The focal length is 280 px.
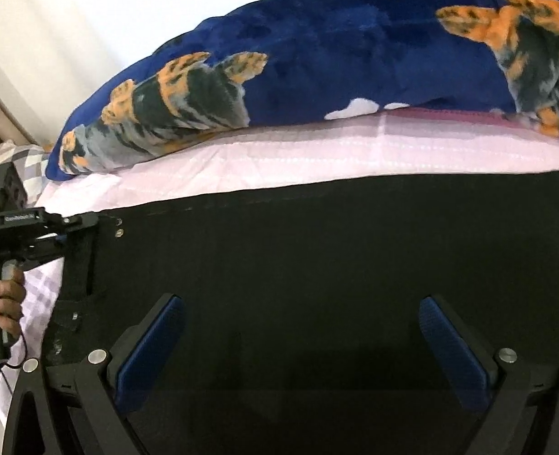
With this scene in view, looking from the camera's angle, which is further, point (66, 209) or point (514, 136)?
point (66, 209)

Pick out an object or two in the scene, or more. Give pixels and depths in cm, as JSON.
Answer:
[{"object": "black fabric pants", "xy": [349, 252], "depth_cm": 17.5}, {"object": "pale pink bedsheet", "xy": [304, 161], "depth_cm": 23.4}]

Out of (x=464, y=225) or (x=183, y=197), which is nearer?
(x=464, y=225)

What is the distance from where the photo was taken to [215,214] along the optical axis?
8.90 inches

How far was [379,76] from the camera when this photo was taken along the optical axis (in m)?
0.172

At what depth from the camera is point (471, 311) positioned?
0.131 m

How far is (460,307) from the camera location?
0.135 m

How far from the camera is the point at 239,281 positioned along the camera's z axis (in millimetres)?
187

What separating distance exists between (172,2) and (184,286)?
1.193ft

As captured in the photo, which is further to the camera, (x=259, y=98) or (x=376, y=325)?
(x=259, y=98)

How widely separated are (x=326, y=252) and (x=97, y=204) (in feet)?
1.035

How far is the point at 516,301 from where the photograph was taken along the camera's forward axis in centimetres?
12.1

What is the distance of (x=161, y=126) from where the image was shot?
27.1 cm

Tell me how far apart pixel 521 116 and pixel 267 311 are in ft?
0.883

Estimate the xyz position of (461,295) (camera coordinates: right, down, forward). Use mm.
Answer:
(107, 42, 138)

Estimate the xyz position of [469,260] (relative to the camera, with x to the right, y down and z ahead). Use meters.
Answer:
(0.117, 0.022, 0.145)

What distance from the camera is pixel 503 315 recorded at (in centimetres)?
12.1

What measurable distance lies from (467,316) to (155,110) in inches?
12.61
